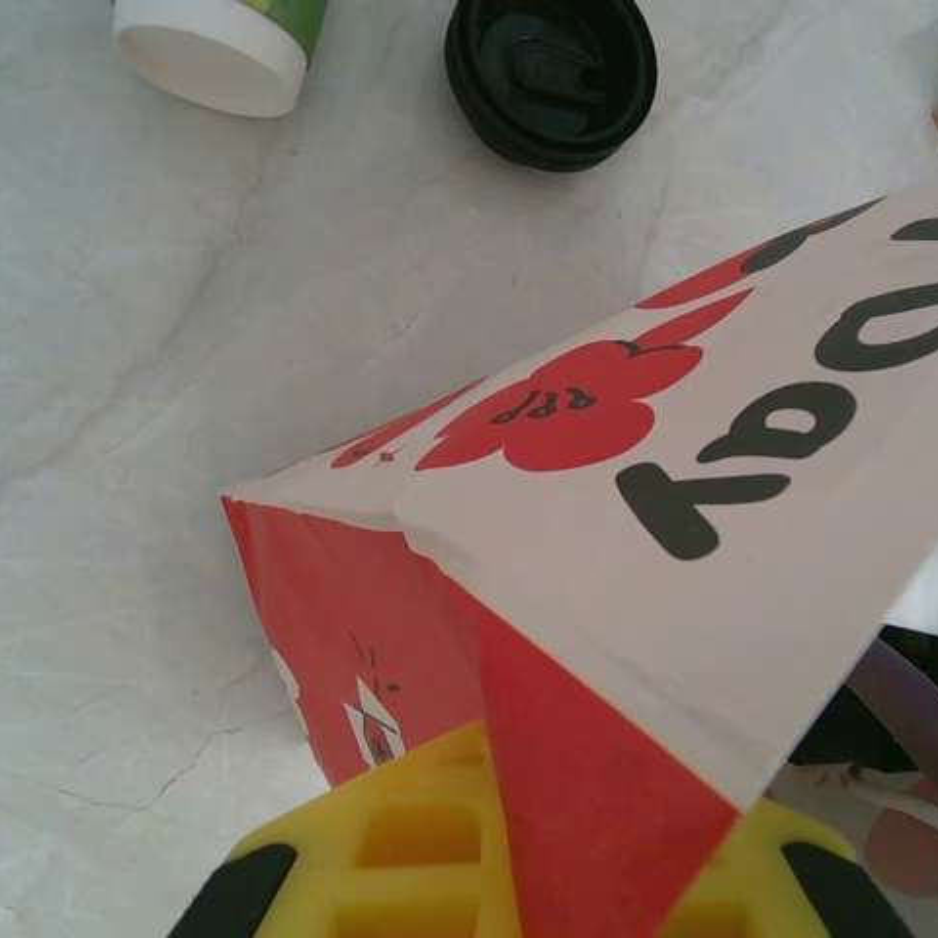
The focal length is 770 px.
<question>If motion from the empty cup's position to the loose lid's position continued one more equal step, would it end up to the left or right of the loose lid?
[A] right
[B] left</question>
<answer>[A] right</answer>
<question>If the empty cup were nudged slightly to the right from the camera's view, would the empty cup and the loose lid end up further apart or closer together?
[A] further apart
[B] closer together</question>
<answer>[B] closer together</answer>
